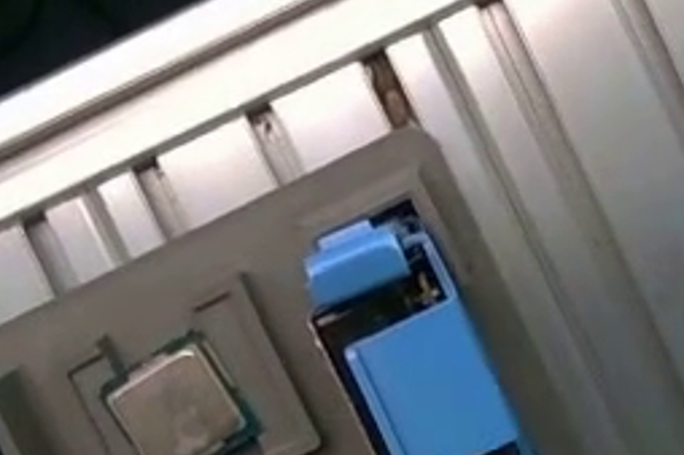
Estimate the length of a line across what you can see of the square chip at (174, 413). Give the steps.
True size ≈ 3.4 cm
Edge pixels: (131, 441), (227, 381)
Size in the image = sqrt((227 - 131)^2 + (441 - 381)^2) = 113 px
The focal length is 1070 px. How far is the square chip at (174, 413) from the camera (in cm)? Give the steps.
Distance from the camera = focal length * true size / size in the image = 1070 * 3.4 / 113 = 32.2 cm
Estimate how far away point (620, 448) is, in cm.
33.8
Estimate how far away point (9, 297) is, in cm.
33.7
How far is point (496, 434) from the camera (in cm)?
17.8
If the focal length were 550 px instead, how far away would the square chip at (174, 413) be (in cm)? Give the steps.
Distance from the camera = focal length * true size / size in the image = 550 * 3.4 / 113 = 16.5 cm
